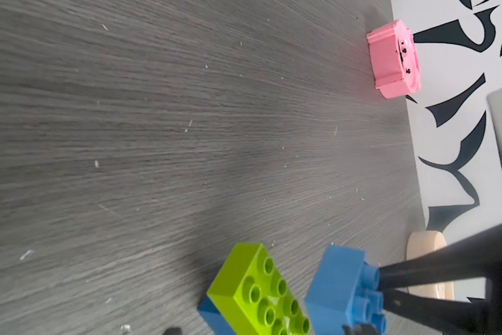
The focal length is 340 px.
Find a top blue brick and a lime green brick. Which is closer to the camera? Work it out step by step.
Top blue brick: at (346, 301), depth ≈ 12.5 cm
Lime green brick: at (249, 293), depth ≈ 14.8 cm
Compare the depths: 12.5 < 14.8
Answer: top blue brick
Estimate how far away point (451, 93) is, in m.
0.65
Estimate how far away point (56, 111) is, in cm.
14.1
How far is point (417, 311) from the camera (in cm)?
16.0
